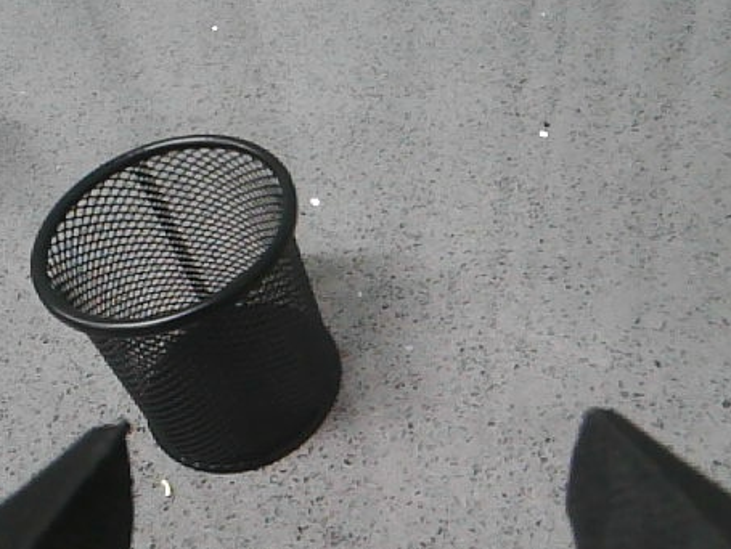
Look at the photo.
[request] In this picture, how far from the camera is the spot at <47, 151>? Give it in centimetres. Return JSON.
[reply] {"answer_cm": 46.4}
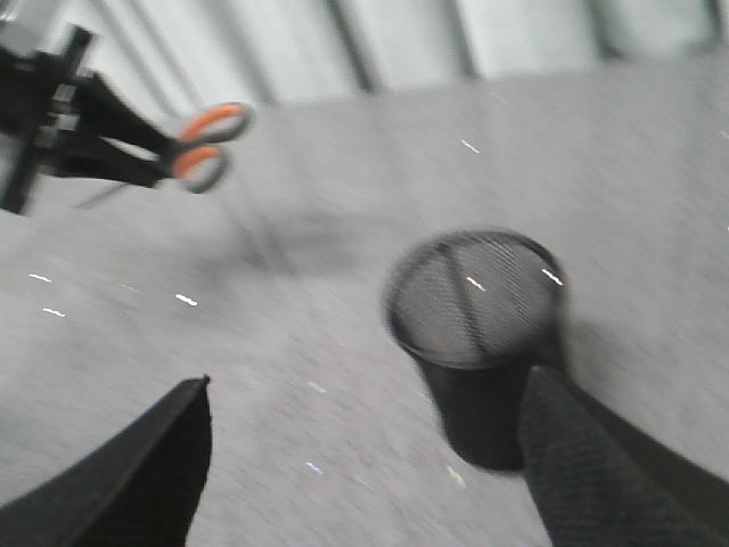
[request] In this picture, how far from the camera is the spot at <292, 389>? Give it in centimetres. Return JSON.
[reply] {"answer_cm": 39.3}
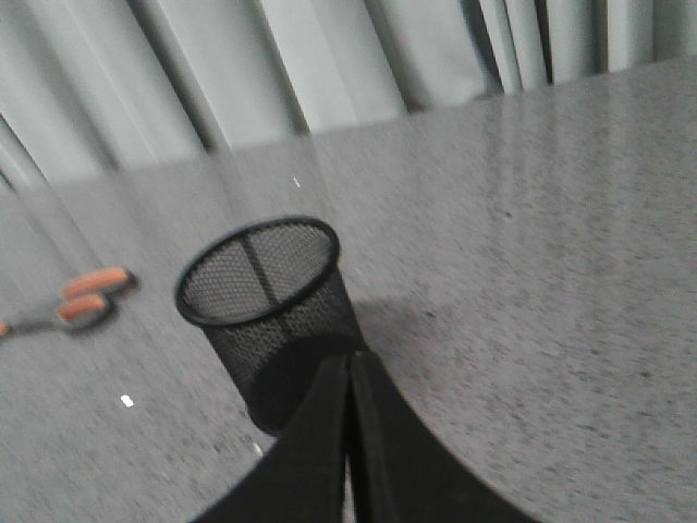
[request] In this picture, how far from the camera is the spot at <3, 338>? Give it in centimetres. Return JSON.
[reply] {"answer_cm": 47.1}
